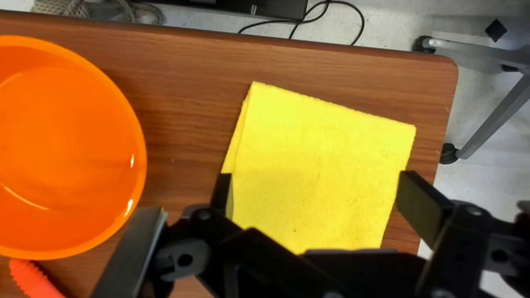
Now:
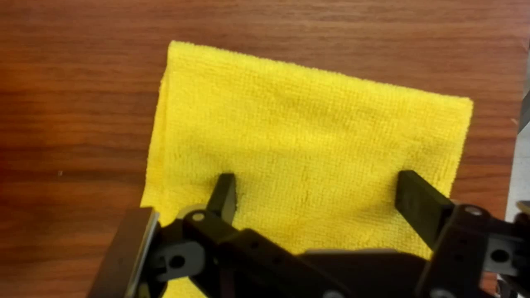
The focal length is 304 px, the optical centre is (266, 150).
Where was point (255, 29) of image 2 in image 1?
[295, 87]
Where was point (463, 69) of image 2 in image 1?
[410, 121]
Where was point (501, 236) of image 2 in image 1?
on the gripper
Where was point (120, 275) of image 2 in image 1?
on the gripper
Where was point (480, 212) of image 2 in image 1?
on the gripper
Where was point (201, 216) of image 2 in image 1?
on the gripper
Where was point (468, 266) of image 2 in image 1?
on the gripper
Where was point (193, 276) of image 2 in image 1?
on the gripper
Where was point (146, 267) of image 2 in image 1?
on the gripper
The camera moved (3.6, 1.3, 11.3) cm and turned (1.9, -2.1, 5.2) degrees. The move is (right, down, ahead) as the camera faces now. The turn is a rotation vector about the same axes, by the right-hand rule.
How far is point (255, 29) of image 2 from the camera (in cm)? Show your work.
Match in image 1: (295, 87)
Lens distortion: small
Corrected for the turn = (295, 87) rotated by (-1.9, 2.1, -5.2) degrees = (301, 94)
Disparity in y = 94 - 29 = 65 px
Pixels from centre = 94 - 150 = -56 px
Depth = (focal length × move down - pixels from centre × move ahead) / disparity = (304 × 1.3 - (-56) × 11.3) / 65 = (395.2 - (-632.8)) / 65 = 1028 / 65 = 15.8 cm
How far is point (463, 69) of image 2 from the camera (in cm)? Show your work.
Match in image 1: (410, 121)
Lens distortion: small
Corrected for the turn = (410, 121) rotated by (-1.9, 2.1, -5.2) degrees = (421, 117)
Disparity in y = 117 - 69 = 48 px
Pixels from centre = 117 - 150 = -33 px
Depth = (focal length × move down - pixels from centre × move ahead) / disparity = (304 × 1.3 - (-33) × 11.3) / 48 = (395.2 - (-372.9)) / 48 = 768.1 / 48 = 16.0 cm
